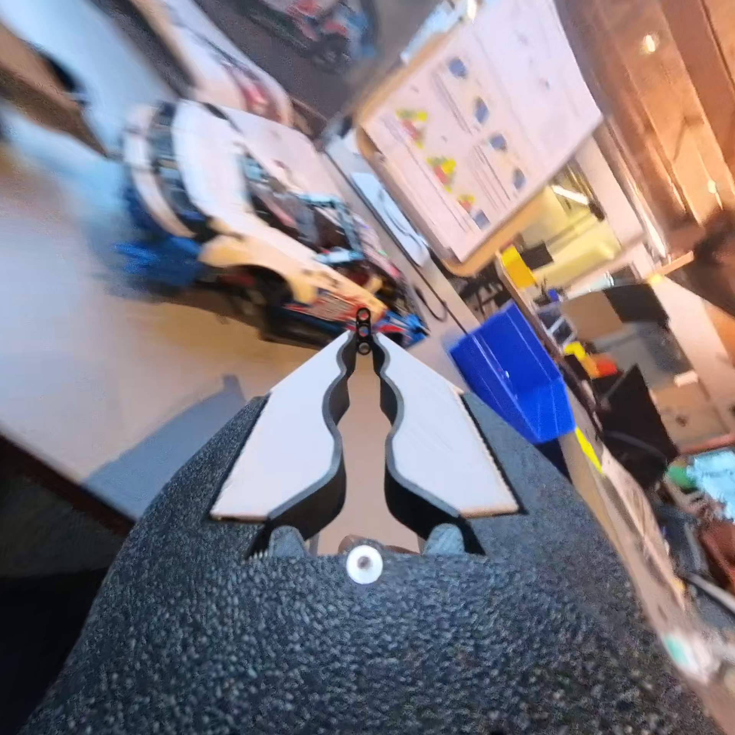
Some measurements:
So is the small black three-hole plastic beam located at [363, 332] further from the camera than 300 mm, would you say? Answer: nope
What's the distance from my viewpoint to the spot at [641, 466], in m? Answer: 0.817 m
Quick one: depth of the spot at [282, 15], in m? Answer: 0.404 m
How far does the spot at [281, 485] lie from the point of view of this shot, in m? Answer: 0.069 m
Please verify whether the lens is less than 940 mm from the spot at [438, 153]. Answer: yep
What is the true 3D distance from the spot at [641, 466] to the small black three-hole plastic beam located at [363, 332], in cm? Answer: 102.8 cm
